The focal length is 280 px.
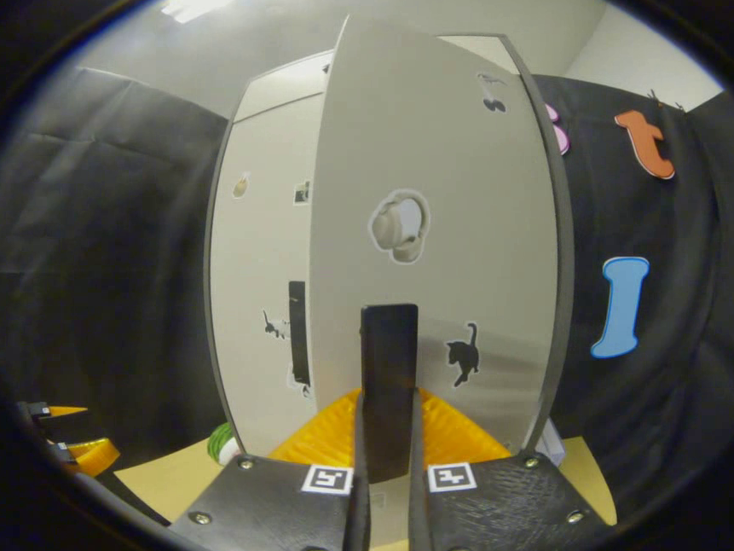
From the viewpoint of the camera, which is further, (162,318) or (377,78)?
(162,318)

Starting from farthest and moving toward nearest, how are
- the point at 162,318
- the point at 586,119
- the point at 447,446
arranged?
the point at 162,318 > the point at 586,119 > the point at 447,446

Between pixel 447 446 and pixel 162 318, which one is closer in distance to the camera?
pixel 447 446

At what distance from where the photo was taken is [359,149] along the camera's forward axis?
152 millimetres

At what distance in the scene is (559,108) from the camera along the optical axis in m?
0.486

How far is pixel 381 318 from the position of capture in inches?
4.81

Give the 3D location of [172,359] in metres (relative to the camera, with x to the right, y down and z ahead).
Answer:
(-0.636, 0.300, 0.679)

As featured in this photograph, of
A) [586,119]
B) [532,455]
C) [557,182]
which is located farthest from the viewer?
[586,119]

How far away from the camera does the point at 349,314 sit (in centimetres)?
15.0

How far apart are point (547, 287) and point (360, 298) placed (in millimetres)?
201

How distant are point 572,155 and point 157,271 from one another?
4.026 ft

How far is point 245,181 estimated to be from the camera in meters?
0.383

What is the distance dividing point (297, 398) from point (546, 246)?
1.295ft

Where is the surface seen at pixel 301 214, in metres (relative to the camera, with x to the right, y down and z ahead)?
(-0.088, -0.091, 0.348)

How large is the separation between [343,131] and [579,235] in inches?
24.89

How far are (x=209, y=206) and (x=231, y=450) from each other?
63.3cm

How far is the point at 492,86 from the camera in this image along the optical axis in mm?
202

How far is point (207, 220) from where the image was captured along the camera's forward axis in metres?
0.409

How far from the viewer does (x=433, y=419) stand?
0.100 meters

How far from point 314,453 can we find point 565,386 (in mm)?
751

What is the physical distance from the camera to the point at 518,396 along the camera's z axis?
0.229 meters

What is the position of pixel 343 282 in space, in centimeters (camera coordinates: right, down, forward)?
(-1.3, 0.5, 15.0)
